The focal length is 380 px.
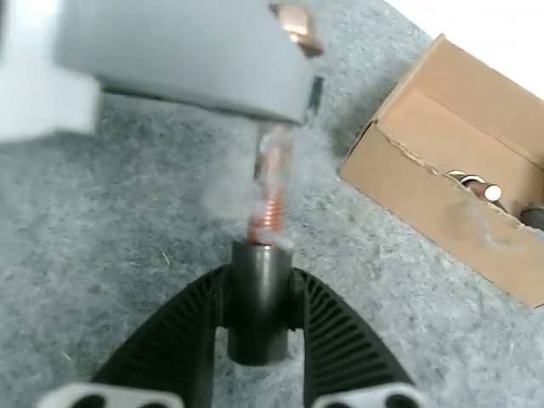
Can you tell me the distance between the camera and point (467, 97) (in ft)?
1.06

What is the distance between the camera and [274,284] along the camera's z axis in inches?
4.63

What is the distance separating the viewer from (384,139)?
0.22 meters

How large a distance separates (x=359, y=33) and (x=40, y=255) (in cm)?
33.5

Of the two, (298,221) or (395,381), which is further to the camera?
(298,221)

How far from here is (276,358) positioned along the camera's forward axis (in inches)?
4.66

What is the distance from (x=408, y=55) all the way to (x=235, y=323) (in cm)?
35.1

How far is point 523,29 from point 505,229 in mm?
262

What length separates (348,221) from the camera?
0.23 metres

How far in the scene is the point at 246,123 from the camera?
256 millimetres

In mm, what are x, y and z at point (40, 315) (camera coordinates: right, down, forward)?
(-99, 46, 158)

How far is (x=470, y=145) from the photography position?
1.049 ft

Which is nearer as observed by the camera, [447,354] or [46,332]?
[46,332]

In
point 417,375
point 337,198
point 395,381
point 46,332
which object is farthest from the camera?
point 337,198

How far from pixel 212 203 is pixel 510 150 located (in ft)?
0.88

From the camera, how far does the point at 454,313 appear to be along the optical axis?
0.22m

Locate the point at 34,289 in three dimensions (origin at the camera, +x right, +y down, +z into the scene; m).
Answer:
(-0.105, 0.036, 0.162)

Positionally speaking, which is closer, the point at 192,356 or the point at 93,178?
the point at 192,356

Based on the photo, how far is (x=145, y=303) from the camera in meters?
0.17

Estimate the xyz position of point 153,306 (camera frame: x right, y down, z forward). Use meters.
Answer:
(-0.058, 0.046, 0.173)

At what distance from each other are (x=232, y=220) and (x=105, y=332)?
0.08 meters

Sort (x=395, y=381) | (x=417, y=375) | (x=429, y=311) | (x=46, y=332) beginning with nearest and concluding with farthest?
(x=395, y=381) → (x=46, y=332) → (x=417, y=375) → (x=429, y=311)

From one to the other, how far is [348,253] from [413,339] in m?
0.06
